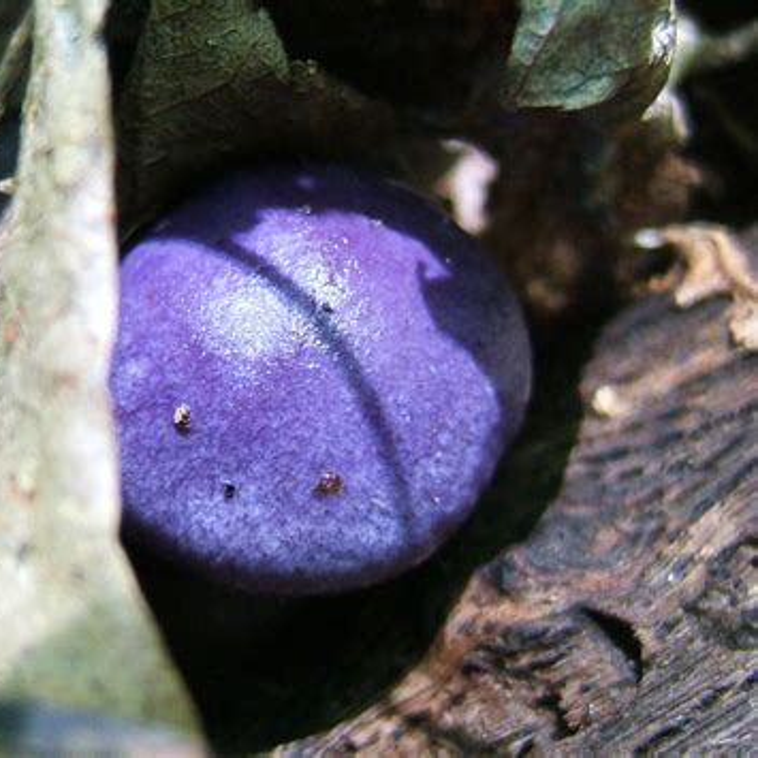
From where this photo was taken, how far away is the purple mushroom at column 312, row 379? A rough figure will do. Approximately 14 cm
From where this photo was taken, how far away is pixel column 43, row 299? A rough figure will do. Approximately 13 cm
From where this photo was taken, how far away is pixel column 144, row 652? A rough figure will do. Approximately 11 cm
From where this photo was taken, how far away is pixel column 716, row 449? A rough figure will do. Approximately 15 cm
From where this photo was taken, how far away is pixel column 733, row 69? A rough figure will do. Approximately 18 cm
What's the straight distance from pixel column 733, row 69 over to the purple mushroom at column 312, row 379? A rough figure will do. Approximately 6 cm
